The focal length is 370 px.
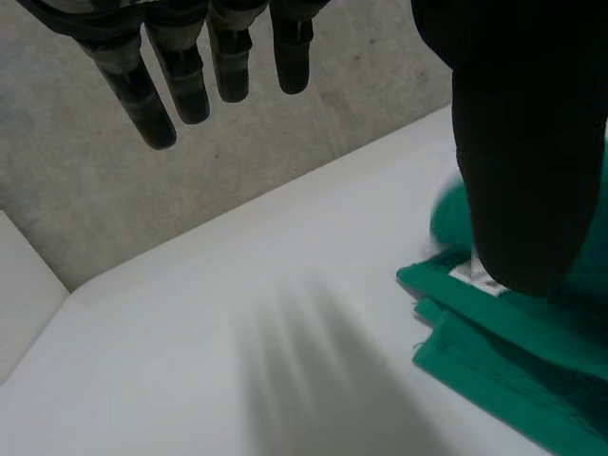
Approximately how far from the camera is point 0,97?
57.3 cm

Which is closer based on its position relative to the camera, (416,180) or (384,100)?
(416,180)

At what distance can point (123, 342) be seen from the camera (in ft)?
1.41

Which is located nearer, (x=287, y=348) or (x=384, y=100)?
(x=287, y=348)

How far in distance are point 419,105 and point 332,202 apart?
33.7 cm

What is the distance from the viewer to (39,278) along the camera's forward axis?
616 mm

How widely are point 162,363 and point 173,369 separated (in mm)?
21

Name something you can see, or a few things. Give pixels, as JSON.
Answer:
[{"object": "white label", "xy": [470, 274]}]

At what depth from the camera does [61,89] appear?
0.59 meters

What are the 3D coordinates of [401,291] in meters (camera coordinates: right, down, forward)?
(0.081, 0.051, 0.315)

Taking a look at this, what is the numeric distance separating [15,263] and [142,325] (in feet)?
0.97

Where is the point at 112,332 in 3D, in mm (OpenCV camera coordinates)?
(-239, 127, 461)

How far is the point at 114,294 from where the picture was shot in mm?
574

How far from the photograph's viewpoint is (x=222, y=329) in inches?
14.81

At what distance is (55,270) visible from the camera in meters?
0.67

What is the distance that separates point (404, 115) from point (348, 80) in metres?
0.14

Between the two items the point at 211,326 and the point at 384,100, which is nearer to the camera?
the point at 211,326

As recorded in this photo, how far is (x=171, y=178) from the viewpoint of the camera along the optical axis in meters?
0.67
